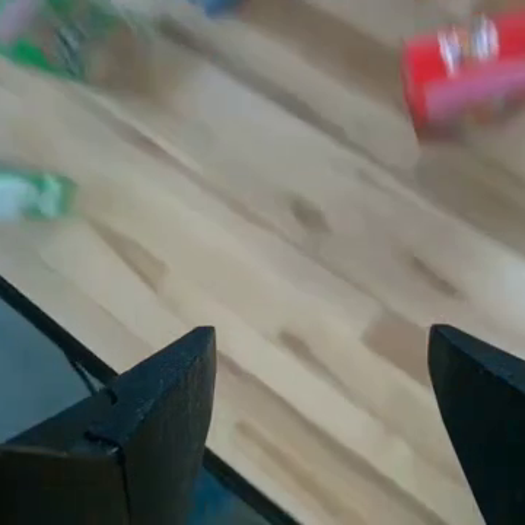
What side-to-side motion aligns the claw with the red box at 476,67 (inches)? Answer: 3.6 inches to the right
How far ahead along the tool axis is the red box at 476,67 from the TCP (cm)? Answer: about 17.5 centimetres
